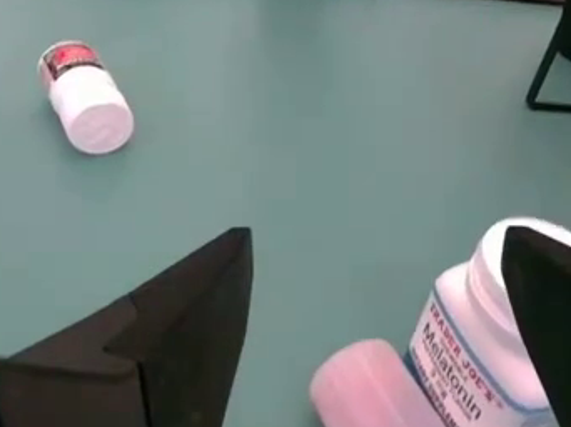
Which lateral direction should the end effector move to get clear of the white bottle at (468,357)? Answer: left
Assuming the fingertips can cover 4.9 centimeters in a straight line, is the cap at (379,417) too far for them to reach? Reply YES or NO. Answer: YES
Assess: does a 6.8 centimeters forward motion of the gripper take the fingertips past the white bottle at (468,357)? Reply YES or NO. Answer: YES
